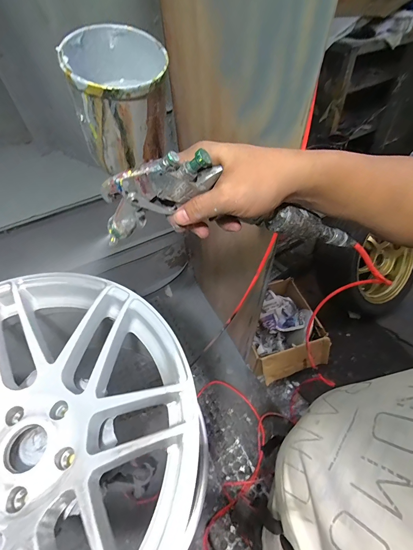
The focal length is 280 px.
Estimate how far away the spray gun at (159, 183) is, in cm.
30.9
